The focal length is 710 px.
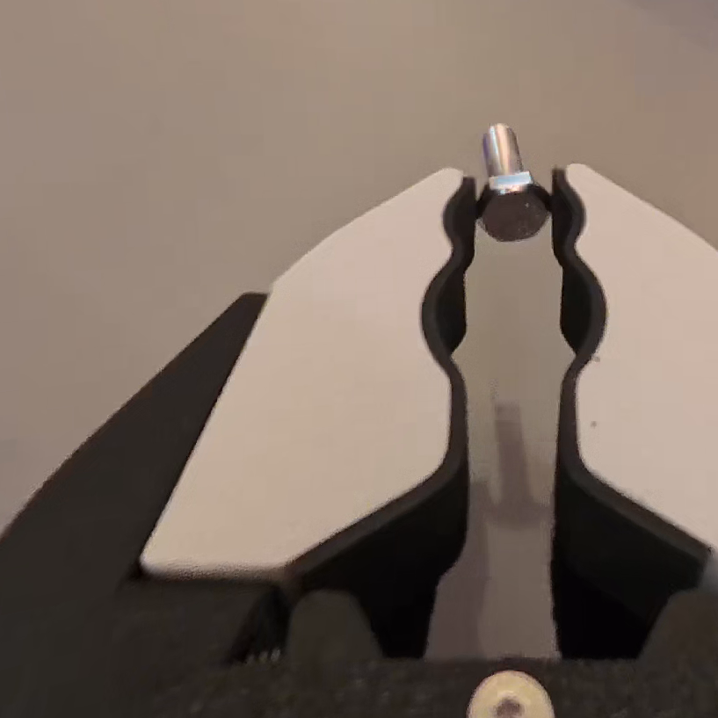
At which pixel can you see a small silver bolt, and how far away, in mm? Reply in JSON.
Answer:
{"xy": [506, 192], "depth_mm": 128}

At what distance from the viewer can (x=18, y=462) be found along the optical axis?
207 mm

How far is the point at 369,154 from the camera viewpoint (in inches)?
9.70

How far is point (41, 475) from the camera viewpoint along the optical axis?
206mm

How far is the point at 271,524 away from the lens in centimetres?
7.3

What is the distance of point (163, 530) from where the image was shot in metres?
0.075

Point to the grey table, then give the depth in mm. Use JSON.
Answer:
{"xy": [134, 114], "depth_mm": 256}

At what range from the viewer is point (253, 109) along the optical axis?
0.256 m

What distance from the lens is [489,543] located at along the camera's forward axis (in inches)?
7.52
